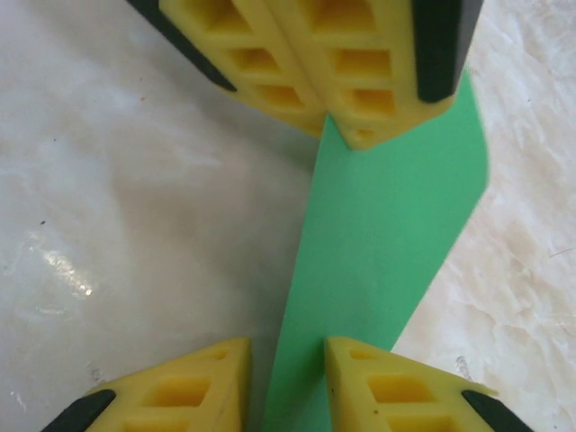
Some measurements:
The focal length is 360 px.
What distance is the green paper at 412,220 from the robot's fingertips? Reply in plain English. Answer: Close to 2.8 inches.
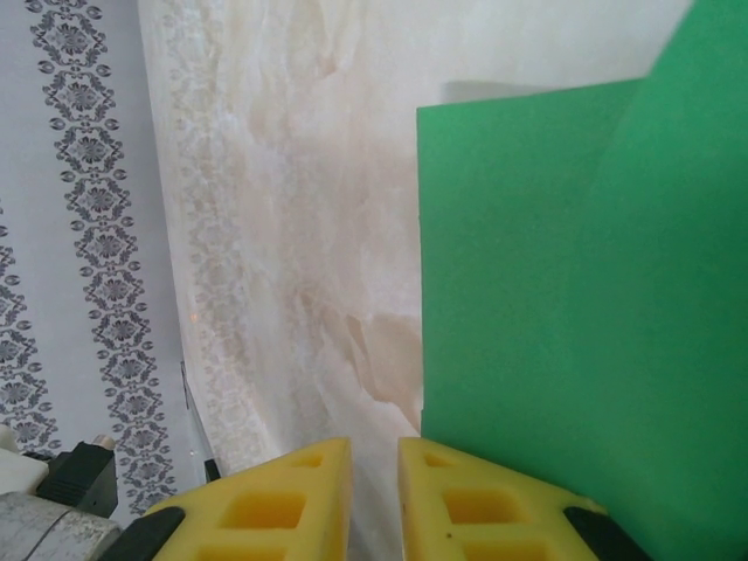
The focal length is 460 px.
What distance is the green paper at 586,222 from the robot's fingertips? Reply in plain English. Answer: Close to 2.4 inches.
